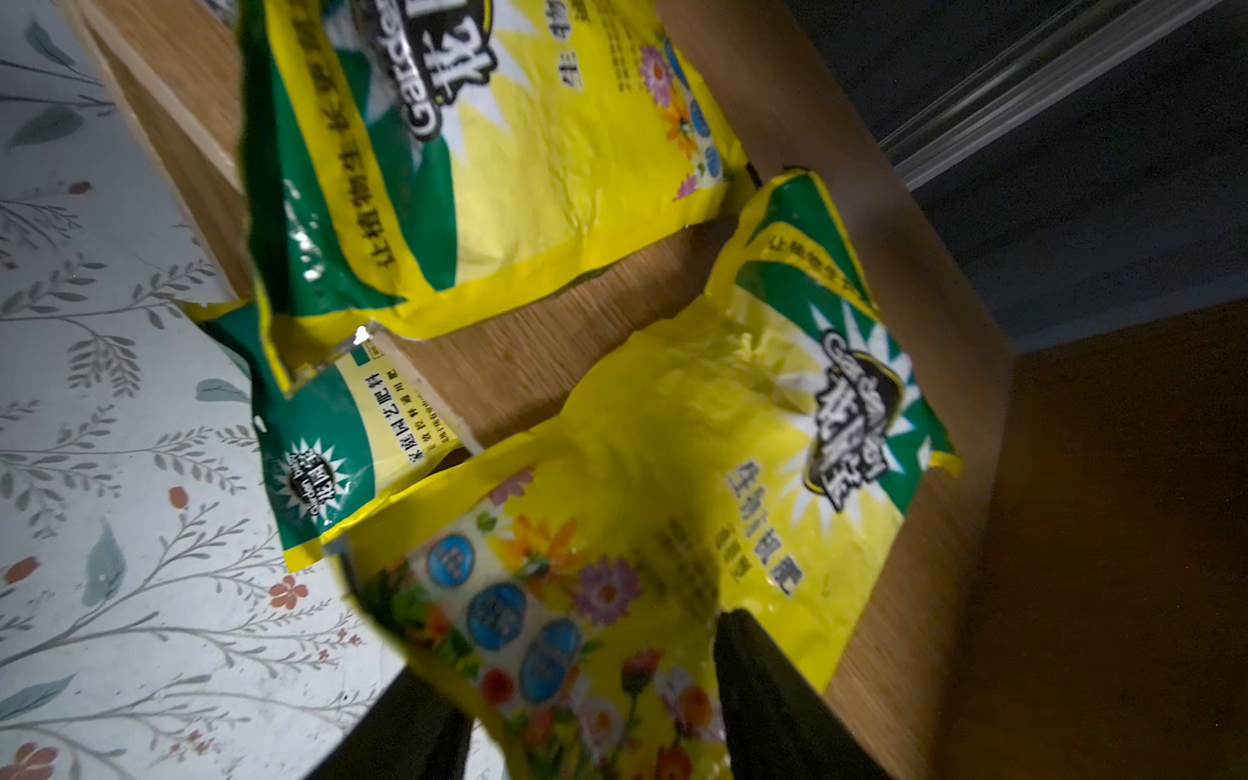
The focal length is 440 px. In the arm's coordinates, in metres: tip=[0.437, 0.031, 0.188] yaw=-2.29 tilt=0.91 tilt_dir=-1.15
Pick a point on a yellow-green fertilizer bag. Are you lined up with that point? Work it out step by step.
Yellow-green fertilizer bag: pixel (712, 485)
Spot straight below the gripper: (611, 633)
Error right in the picture ≈ 0.015 m
Error up in the picture ≈ 0.029 m
Picture right, in the arm's axes = (cos(yaw), sin(yaw)) = (cos(-2.29), sin(-2.29)) = (-0.659, -0.752)
Picture up, in the arm's axes = (-sin(yaw), cos(yaw)) = (0.752, -0.659)
Move = error right · picture right + error up · picture up = 0.015 · (-0.659, -0.752) + 0.029 · (0.752, -0.659) = (0.012, -0.030) m
Target = tip + move = (0.437, 0.031) + (0.012, -0.030) = (0.449, 0.001) m
Distance to move = √(0.012² + (-0.030)²) = 0.032 m
Lined up (within 0.02 m)? 0.032 ≥ 0.02, so no
